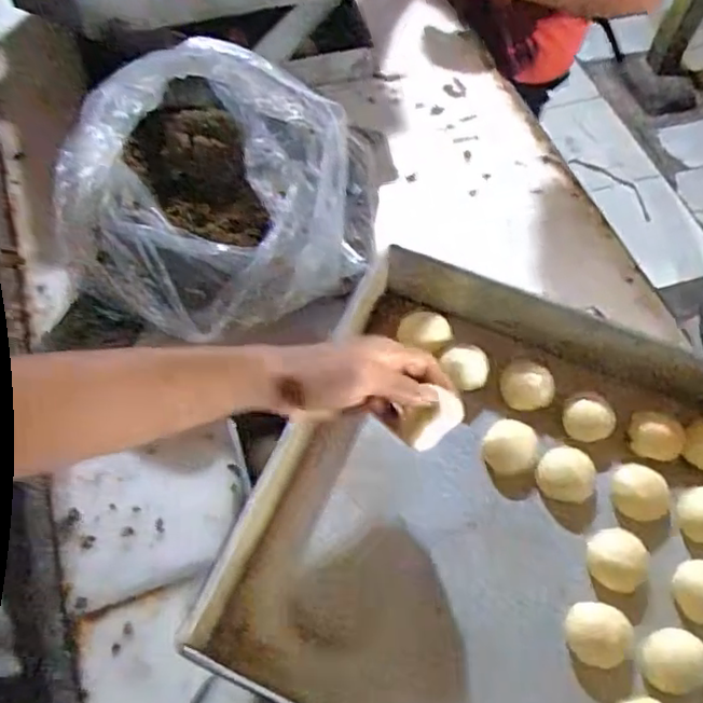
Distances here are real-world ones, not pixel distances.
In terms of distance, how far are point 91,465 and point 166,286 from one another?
199mm

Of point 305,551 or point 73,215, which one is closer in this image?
point 305,551

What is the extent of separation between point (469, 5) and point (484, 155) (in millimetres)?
310

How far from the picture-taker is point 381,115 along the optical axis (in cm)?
103.6

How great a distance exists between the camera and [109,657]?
62.6 cm

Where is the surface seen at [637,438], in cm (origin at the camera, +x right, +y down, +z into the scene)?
(26.6, 8.1, 64.4)

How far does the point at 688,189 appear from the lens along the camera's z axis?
7.157 ft

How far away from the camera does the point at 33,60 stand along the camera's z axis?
109.7cm

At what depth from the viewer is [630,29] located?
7.684 ft

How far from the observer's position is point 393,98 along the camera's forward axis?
1.02 metres

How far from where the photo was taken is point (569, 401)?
659 mm

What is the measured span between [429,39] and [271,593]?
2.831 ft

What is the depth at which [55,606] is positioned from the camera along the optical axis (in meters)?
0.66

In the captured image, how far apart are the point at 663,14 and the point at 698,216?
0.71 metres

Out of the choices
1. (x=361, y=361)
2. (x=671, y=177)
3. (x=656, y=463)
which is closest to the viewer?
(x=361, y=361)

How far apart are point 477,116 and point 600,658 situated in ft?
2.38

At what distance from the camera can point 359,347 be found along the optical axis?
1.702 feet

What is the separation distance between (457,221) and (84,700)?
65.9 centimetres

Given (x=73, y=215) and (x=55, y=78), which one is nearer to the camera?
(x=73, y=215)

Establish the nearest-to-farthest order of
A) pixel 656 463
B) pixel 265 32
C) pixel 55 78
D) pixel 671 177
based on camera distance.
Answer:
1. pixel 656 463
2. pixel 265 32
3. pixel 55 78
4. pixel 671 177

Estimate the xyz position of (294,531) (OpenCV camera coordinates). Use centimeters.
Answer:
(-4.9, 15.5, 60.0)

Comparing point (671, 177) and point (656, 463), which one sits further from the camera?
point (671, 177)

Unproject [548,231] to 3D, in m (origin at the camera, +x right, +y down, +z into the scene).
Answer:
(0.247, -0.151, 0.871)
